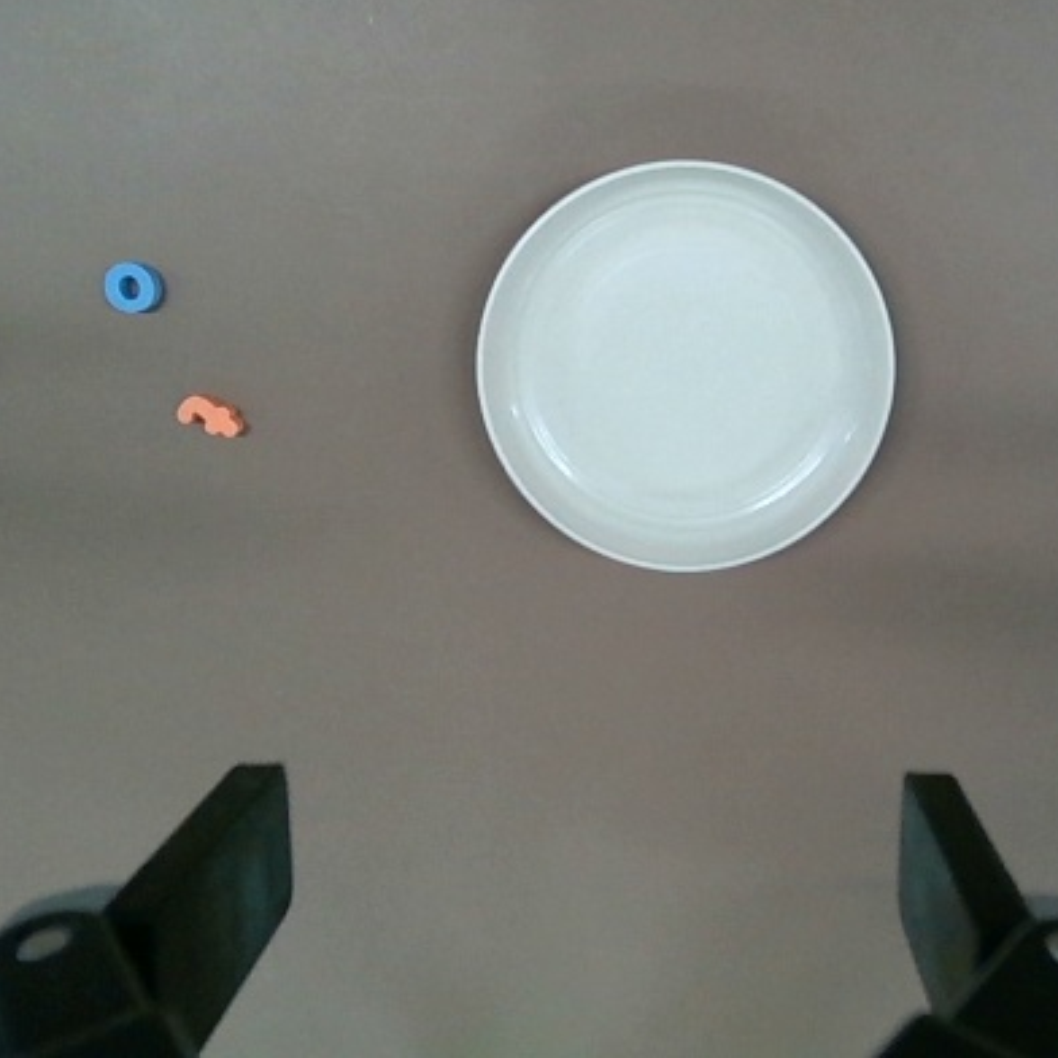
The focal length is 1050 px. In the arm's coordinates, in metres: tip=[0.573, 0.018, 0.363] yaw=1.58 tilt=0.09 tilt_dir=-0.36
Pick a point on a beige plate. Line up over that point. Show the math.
Beige plate: at (689, 363)
Spot straight below the gripper: (668, 389)
Error right in the picture ≈ 0.011 m
Error up in the picture ≈ 0.014 m
Picture right, in the arm's axes = (cos(yaw), sin(yaw)) = (cos(1.58), sin(1.58)) = (-0.009, 1.000)
Picture up, in the arm's axes = (-sin(yaw), cos(yaw)) = (-1.000, -0.009)
Move = error right × picture right + error up × picture up = 0.011 × (-0.009, 1.000) + 0.014 × (-1.000, -0.009) = (-0.014, 0.011) m
New position = tip + move = (0.573, 0.018) + (-0.014, 0.011) = (0.559, 0.029) m
Length of the move = √((-0.014)² + 0.011²) = 0.018 m
Lined up already (within 0.02 m)? 0.018 < 0.02, so yes
